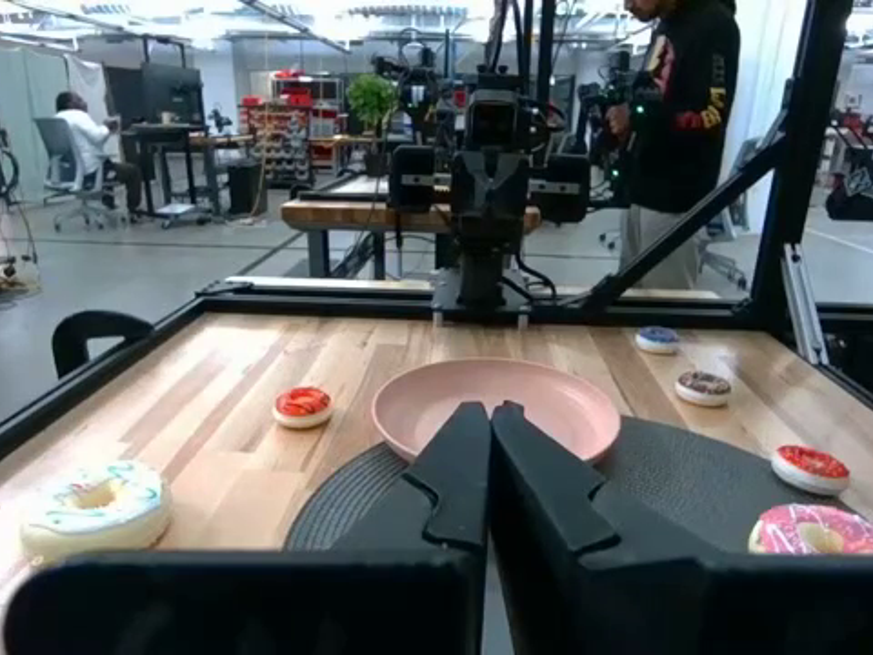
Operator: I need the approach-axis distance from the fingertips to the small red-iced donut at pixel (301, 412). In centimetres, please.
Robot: about 34.1 centimetres
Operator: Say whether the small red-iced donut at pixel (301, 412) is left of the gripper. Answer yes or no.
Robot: yes
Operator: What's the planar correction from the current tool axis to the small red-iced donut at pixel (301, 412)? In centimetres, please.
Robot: 12.8 centimetres to the left and 17.3 centimetres down
